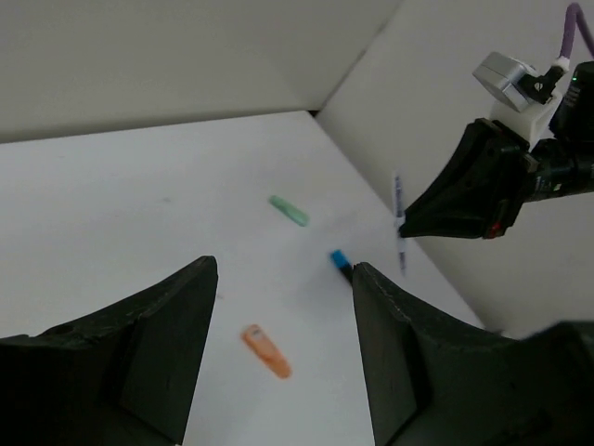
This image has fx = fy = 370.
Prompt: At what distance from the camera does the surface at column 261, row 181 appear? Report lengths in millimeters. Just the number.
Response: 703

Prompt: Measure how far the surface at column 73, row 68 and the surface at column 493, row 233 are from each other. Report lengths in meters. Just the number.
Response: 0.516

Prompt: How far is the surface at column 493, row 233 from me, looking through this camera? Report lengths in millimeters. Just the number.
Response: 351

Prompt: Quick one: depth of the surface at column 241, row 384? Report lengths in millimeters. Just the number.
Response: 459

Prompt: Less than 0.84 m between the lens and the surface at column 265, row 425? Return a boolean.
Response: true

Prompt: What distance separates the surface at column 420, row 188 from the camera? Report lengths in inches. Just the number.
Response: 35.8

